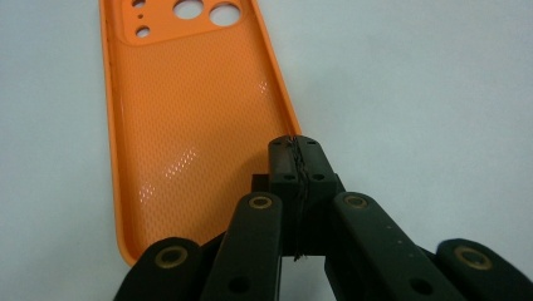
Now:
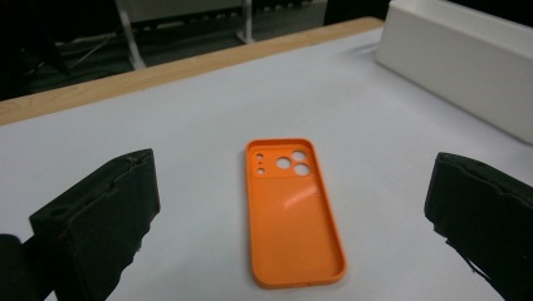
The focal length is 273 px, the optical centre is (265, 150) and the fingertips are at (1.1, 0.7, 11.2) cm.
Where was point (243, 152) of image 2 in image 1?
[101, 1]
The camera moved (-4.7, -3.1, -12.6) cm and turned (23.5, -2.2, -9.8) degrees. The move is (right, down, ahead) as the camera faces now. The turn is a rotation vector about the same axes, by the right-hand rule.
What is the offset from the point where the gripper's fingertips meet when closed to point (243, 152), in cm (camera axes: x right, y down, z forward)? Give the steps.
Match in image 1: (101, 1)
Lens distortion: small
Corrected for the turn = (101, 1) rotated by (-23.5, 2.2, 9.8) degrees = (150, 106)
Parallax in x = 150 - 243 = -93 px
Pixels from centre = 150 - 265 = -115 px
Depth = (focal length × move right - pixels from centre × move ahead) / parallax = (273 × (-4.7) - (-115) × (-12.6)) / (-93) = (-1283.1 - 1449) / (-93) = -2732.1 / (-93) = 29.4 cm
Right of the camera = (x - centre x) × depth / focal length = (243 - 265) × 29.4 / 273 = -2.4 cm
Down from the camera = (y - centre y) × depth / focal length = (152 - 150) × 29.4 / 273 = 0.2 cm
Offset = (right, down, depth) - fingertips = (-2.4, 0.2, 29.4) - (1.1, 0.7, 11.2) = (-3.5, -0.5, 18.2) cm
Between the fingers? no
